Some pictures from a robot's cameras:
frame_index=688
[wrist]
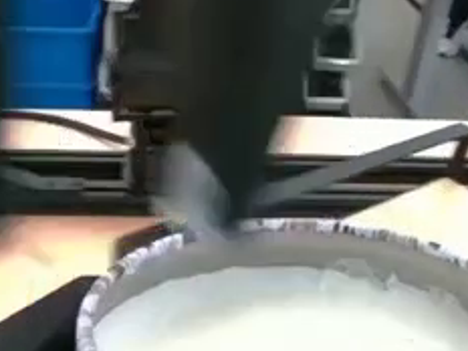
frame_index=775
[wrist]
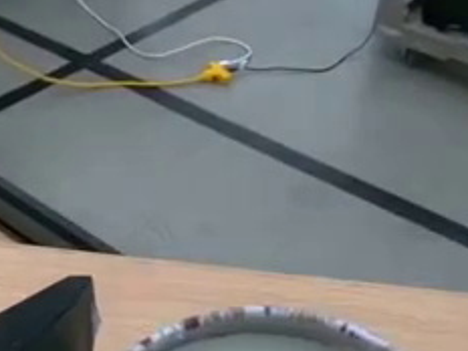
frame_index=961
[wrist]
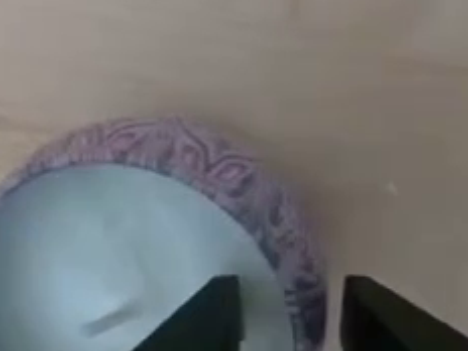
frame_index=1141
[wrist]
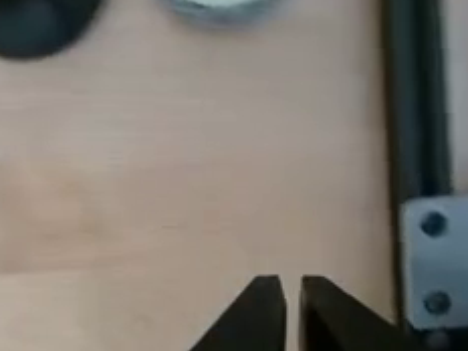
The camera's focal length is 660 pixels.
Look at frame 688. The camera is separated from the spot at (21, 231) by 20.5 in.
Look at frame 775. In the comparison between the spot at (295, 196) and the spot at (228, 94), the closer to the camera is the spot at (295, 196).
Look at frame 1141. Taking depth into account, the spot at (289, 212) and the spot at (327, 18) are 3.1 in apart.
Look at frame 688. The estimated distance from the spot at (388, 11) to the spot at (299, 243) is 140.2 in.
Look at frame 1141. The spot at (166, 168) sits 10.4 in from the camera.
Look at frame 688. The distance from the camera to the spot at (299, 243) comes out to 4.1 in.
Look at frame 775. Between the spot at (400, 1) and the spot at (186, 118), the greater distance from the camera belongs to the spot at (400, 1).
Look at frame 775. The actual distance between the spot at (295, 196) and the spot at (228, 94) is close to 21.2 in.
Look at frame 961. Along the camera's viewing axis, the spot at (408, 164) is 4.7 in out.
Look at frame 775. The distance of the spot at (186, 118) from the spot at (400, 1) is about 37.1 in.
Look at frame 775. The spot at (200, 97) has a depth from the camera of 83.9 in.
